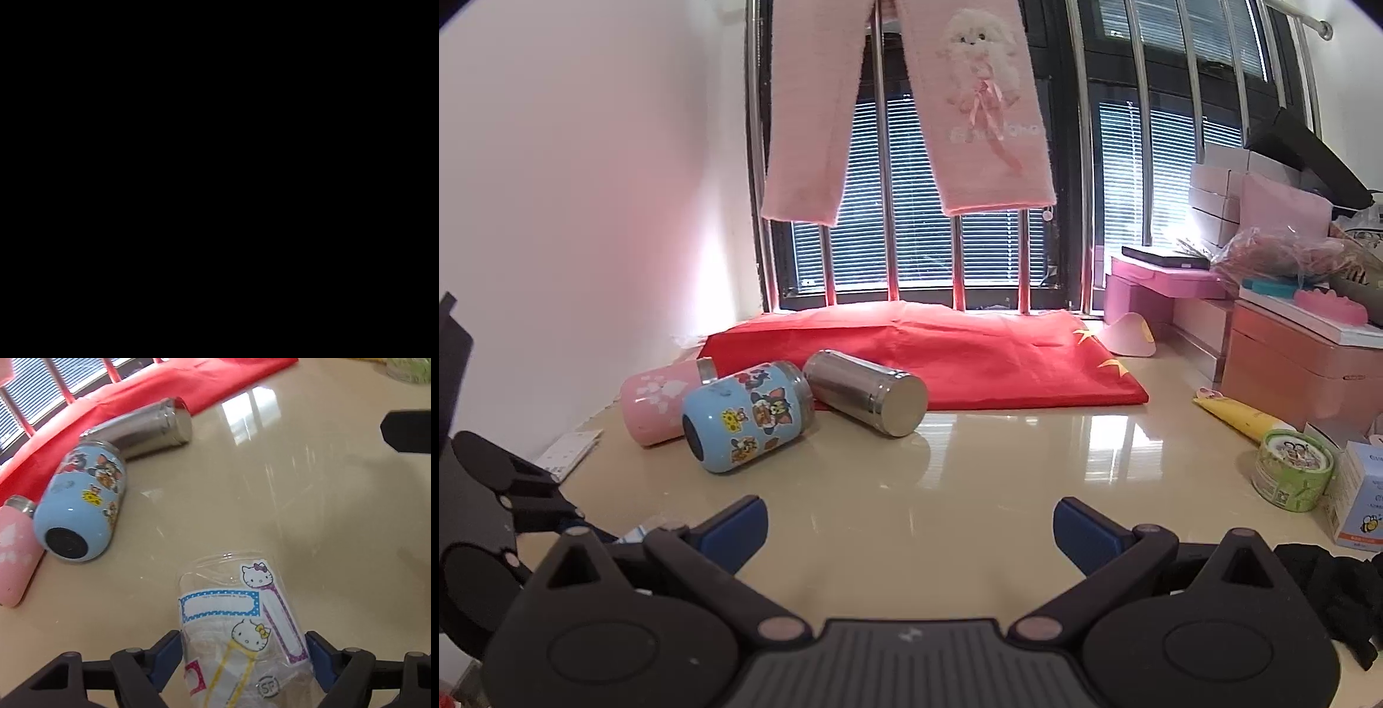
closer one (the steel flask near <145, 425>, the beige worktop near <343, 494>): beige worktop
camera-to-pink flask near <2, 559> distance (cm): 24.7
3D distance between the blue cartoon flask near <83, 509> and the spot at pixel <50, 512> (cm): 3.2
sensor-to-blue cartoon flask near <83, 509> distance (cm): 23.4
